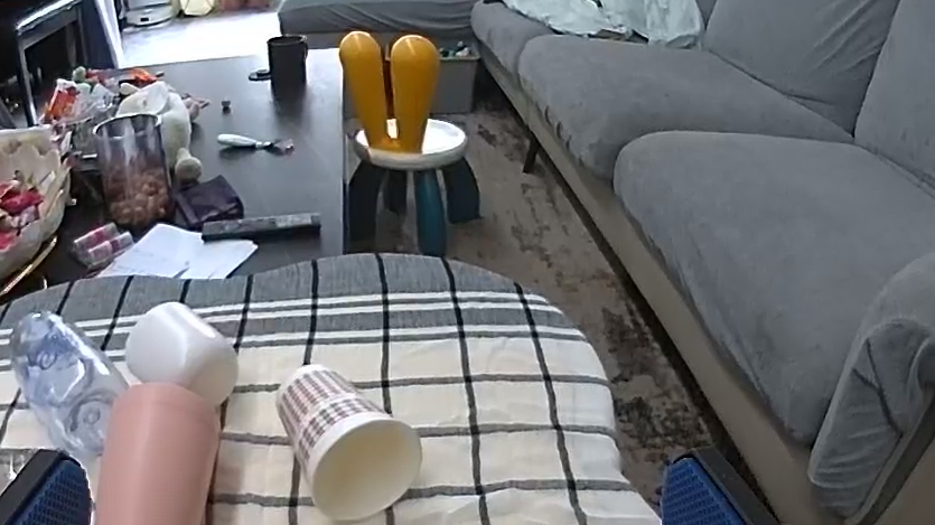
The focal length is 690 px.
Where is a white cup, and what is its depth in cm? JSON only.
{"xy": [175, 345], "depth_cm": 46.5}
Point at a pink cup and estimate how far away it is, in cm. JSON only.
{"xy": [162, 436], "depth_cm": 38.7}
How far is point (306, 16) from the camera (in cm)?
248.6
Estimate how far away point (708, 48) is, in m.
1.754
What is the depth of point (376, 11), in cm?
243.3
